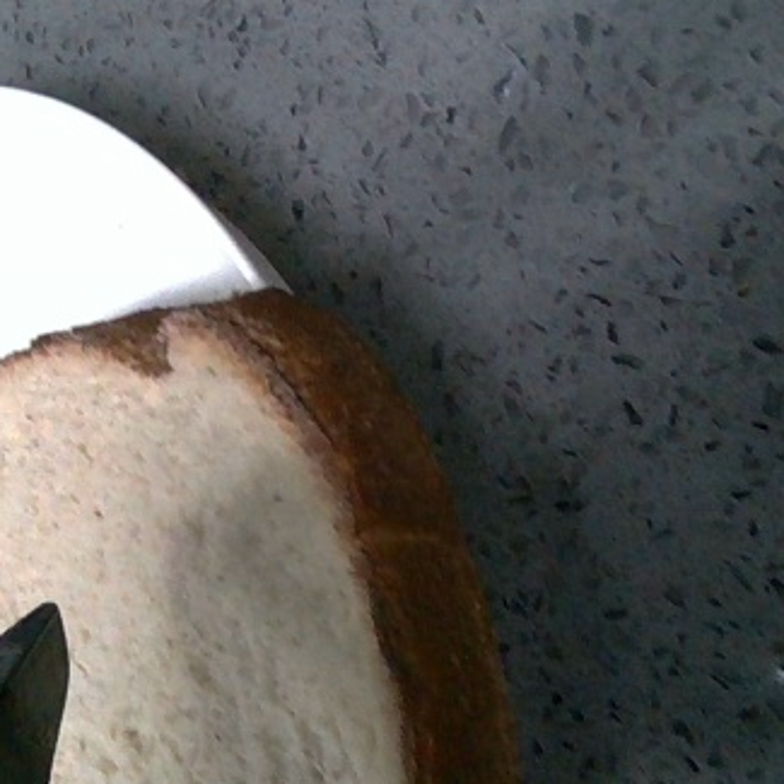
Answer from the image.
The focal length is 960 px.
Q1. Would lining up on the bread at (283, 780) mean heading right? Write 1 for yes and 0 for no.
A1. 0

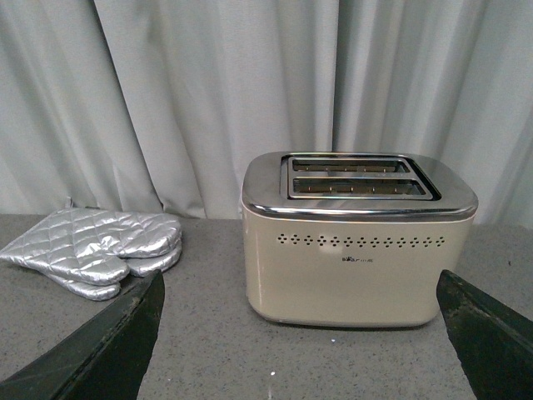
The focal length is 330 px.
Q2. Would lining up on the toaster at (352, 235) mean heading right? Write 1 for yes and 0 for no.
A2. 1

